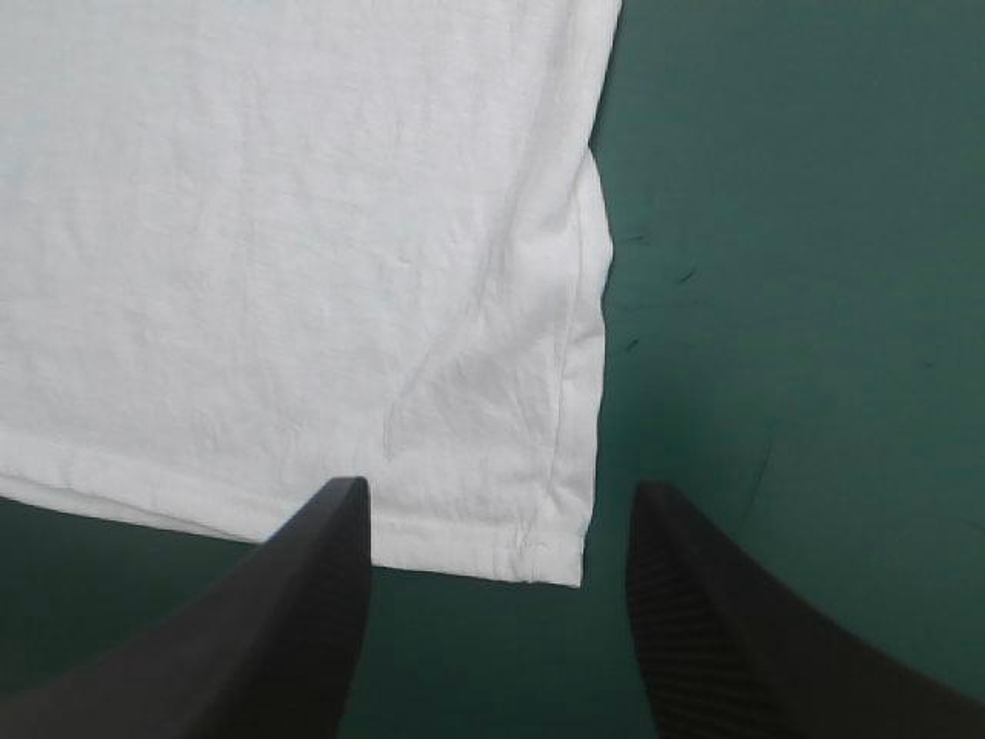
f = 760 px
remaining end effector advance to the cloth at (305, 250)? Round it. Approximately 20 cm
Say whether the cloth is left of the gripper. Yes
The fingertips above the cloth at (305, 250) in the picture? No
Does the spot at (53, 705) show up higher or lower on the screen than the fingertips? Lower
